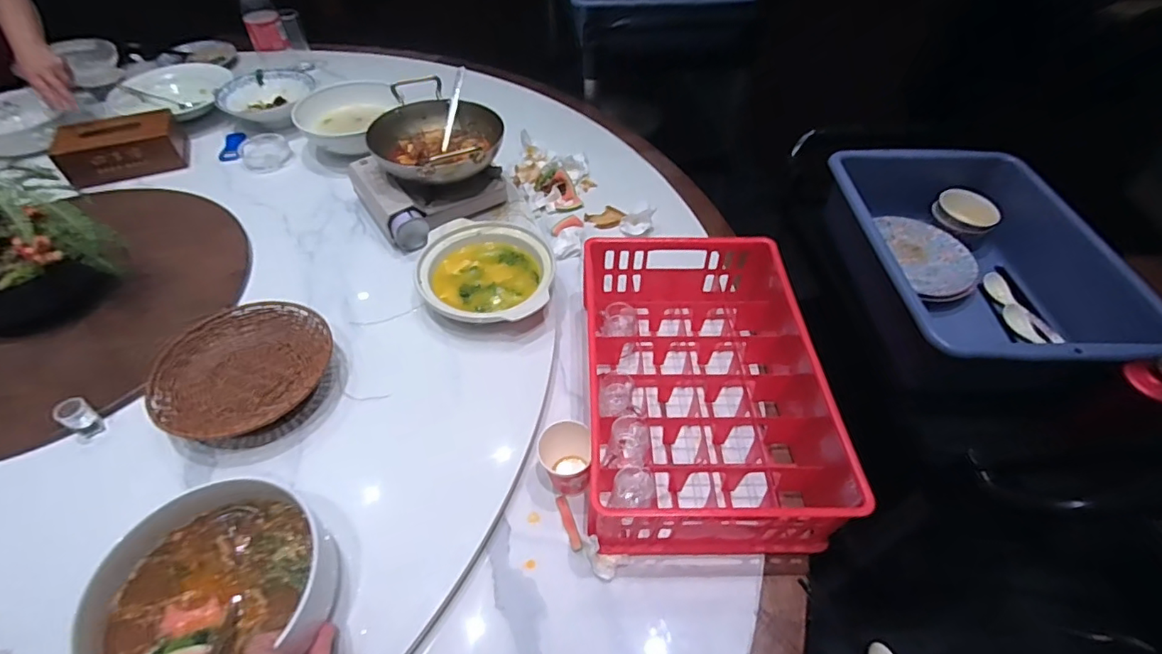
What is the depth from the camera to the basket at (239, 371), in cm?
80.7
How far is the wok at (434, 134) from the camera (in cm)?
106.0
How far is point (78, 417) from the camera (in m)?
0.736
